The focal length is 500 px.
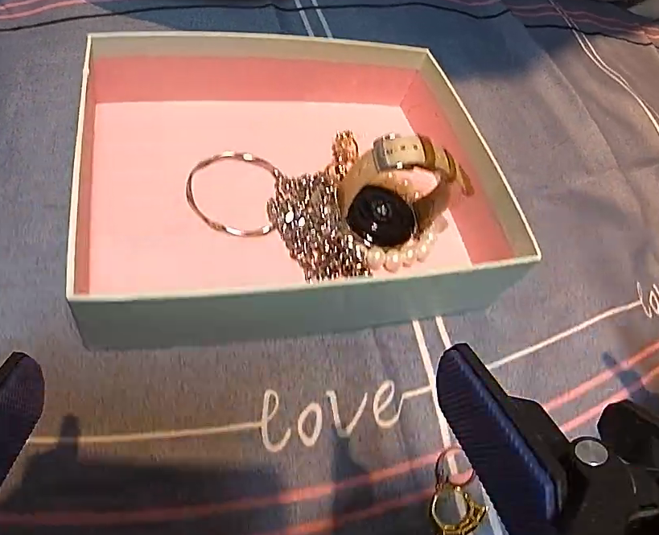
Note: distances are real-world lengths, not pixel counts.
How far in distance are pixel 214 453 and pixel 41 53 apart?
270 millimetres

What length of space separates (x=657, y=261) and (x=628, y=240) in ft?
0.107

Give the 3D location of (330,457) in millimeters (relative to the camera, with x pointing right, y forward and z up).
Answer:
(3, 189, -76)

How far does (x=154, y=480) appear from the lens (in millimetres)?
164

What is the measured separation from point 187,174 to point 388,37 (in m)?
0.201

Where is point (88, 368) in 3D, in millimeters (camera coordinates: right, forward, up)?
(-94, 179, -43)

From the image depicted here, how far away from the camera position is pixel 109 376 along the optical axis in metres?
0.180

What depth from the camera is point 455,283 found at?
0.685ft

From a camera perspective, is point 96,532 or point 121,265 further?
point 121,265

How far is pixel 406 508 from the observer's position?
0.188m

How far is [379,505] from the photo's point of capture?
185 millimetres

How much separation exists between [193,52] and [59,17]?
5.68 inches

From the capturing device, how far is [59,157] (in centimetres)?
22.7

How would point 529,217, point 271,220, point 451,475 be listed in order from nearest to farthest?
point 451,475
point 271,220
point 529,217

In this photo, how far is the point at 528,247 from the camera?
0.730ft

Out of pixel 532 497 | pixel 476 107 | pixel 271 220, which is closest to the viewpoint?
pixel 532 497

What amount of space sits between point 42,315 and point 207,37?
16.1cm

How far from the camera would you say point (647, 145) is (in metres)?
0.359

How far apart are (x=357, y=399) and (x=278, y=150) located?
14.0 centimetres

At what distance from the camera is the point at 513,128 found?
0.326 m

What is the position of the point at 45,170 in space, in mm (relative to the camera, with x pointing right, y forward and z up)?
(-145, 221, 48)

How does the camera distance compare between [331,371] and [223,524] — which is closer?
[223,524]

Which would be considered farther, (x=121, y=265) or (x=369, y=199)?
(x=369, y=199)
